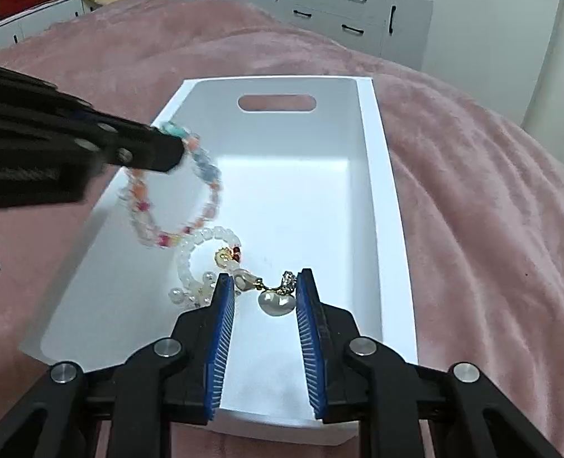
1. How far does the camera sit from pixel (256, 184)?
Roughly 343mm
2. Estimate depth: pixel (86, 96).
Roughly 440mm
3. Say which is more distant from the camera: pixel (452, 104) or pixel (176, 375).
Pixel (452, 104)
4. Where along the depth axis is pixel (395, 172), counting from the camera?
Roughly 335mm
